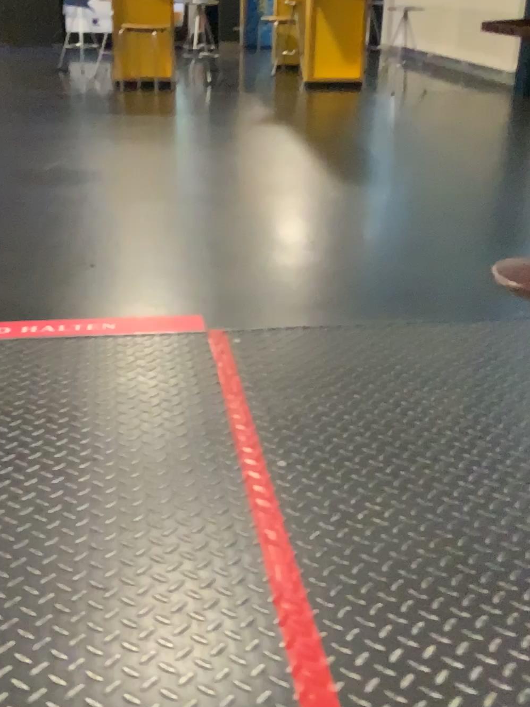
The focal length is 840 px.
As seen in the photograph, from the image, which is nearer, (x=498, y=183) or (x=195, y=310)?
(x=195, y=310)

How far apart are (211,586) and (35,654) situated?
0.84 ft

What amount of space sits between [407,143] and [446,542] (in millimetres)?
3289

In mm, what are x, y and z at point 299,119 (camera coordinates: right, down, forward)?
(198, -1349, 4814)

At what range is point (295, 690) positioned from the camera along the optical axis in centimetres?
102

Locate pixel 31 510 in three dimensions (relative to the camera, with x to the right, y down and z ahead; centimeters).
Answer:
(-37, 25, 135)

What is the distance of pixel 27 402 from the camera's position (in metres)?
1.68

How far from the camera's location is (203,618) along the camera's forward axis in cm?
114

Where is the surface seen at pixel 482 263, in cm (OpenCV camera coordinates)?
(66, -28, 256)

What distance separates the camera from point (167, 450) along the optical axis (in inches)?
60.0

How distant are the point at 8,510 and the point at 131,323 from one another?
0.77m

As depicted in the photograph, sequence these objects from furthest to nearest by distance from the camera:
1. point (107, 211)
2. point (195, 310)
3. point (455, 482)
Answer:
point (107, 211) > point (195, 310) > point (455, 482)

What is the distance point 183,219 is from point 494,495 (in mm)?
1795

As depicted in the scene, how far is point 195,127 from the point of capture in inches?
179

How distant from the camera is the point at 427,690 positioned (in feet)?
3.38

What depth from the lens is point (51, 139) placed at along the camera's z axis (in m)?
4.20

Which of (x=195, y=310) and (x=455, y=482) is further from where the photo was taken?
(x=195, y=310)

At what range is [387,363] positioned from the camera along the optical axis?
74.5 inches

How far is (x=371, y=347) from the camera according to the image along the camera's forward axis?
1.98m

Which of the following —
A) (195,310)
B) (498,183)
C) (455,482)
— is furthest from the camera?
(498,183)

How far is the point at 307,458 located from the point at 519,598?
0.46m

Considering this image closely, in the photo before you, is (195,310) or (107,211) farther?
(107,211)

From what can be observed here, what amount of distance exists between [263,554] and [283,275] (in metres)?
1.27
